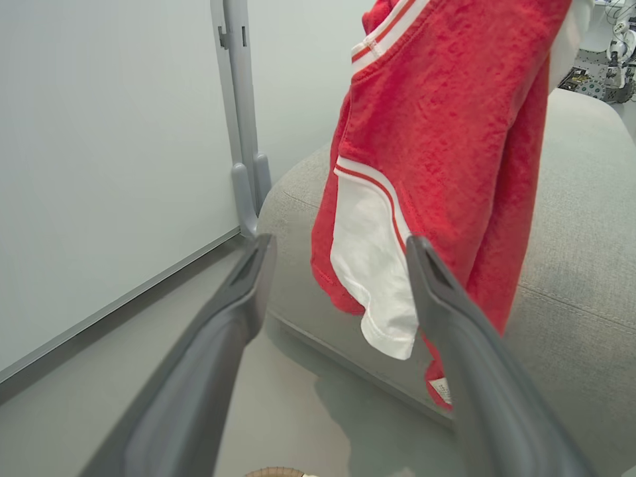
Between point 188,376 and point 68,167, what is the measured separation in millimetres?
533

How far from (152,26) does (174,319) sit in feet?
1.71

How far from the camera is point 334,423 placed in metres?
0.51

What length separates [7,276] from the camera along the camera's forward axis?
1.475 feet

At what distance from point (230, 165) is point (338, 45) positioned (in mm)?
454

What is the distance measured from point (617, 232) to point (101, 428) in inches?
29.17

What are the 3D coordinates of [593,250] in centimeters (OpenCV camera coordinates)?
(28.7, 1.2, 31.5)

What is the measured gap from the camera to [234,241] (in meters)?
0.87

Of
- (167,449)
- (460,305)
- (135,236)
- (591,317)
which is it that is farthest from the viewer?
(135,236)

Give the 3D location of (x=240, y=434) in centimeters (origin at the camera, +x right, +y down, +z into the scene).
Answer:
(-11.7, 29.6, 49.3)

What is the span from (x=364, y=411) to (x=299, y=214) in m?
0.34

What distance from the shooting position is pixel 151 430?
5.4 cm

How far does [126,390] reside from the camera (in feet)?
1.77

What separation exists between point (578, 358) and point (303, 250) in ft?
1.03

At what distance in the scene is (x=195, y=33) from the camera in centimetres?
53.1

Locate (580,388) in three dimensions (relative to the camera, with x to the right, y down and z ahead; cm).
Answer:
(25.1, 14.4, 29.2)

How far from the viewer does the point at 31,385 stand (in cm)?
53.8

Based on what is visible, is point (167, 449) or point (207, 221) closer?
point (167, 449)

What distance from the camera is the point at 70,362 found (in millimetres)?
577

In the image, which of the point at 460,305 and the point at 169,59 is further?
the point at 169,59

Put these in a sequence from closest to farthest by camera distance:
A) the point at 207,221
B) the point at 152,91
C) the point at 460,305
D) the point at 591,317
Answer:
the point at 460,305, the point at 591,317, the point at 152,91, the point at 207,221

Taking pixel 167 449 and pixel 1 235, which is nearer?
pixel 167 449

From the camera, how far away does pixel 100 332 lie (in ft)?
2.07
